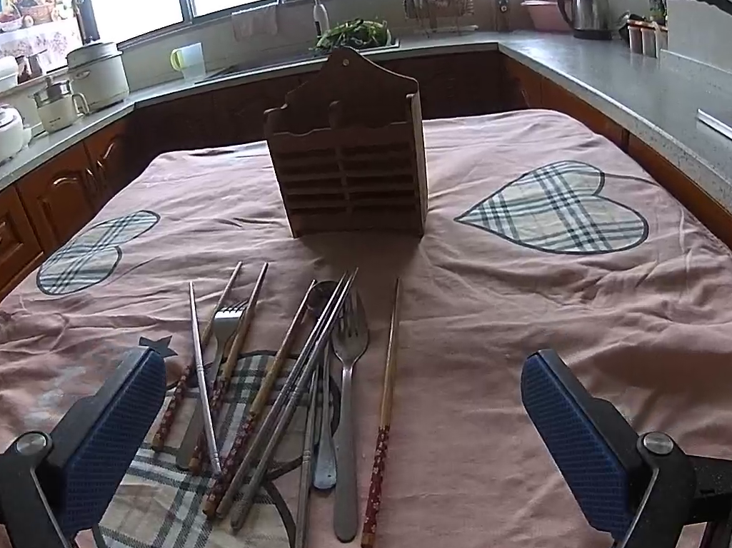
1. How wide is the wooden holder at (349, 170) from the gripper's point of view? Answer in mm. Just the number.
152
